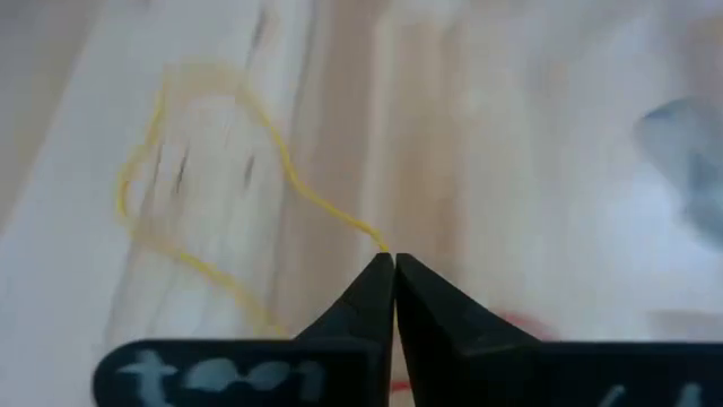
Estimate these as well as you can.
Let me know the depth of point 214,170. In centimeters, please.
Seen from the camera, point 214,170 lies at a depth of 14.9 cm.
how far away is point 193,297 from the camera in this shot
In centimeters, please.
The range from the camera to point 193,297 is 13.1 cm.
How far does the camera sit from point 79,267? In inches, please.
In this image, the depth of point 79,267 is roughly 5.1 in.
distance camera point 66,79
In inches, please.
The distance between the lens and point 66,79 is 6.0 in.
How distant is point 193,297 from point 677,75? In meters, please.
A string stretched from point 677,75 to point 193,297 would measure 0.281 m.
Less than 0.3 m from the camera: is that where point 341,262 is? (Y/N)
Y
